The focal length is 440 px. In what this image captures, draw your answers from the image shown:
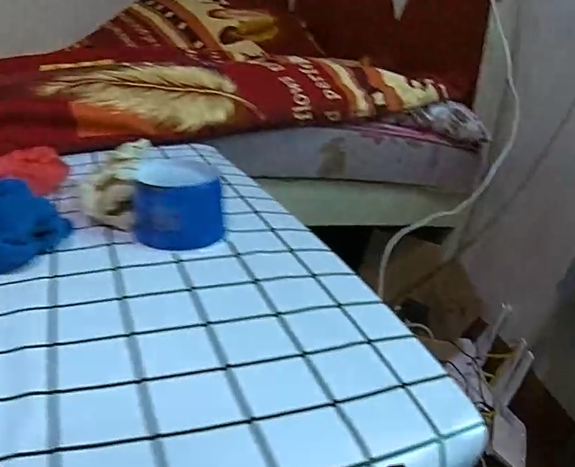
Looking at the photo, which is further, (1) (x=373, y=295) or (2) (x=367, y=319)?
(1) (x=373, y=295)

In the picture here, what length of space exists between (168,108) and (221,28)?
0.897 m

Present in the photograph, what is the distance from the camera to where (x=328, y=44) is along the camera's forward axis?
1.466 meters

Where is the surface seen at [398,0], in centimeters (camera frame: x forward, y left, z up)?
(115.5, -36.3, 70.8)

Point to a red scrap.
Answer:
(28, 171)

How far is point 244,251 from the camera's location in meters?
0.340

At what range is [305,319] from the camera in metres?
0.271

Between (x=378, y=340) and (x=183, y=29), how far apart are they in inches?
55.04

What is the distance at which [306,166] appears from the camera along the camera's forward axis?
79.1 cm

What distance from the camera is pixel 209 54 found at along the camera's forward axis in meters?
1.126

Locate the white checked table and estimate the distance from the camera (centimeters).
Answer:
(128,372), 20.4 centimeters

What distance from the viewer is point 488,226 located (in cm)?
104.1

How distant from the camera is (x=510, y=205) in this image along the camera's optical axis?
3.206 feet

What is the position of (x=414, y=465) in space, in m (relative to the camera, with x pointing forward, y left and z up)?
(0.185, -0.067, -0.106)

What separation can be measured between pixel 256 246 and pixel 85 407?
0.198 meters

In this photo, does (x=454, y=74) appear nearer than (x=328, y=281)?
No

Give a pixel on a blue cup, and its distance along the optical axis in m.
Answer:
(178, 210), 0.313 m

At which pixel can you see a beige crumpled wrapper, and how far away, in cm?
(114, 185), 35.6 cm

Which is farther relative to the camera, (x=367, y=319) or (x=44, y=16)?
(x=44, y=16)

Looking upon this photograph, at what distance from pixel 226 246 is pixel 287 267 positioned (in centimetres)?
5.3

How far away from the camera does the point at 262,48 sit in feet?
4.498
